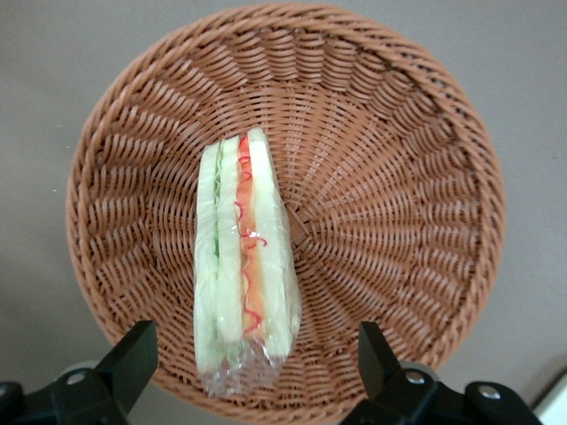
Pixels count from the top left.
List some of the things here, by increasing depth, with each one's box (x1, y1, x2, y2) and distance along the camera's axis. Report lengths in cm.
1. wrapped sandwich: [194, 128, 300, 395], 17.7 cm
2. brown wicker basket: [66, 4, 504, 423], 25.8 cm

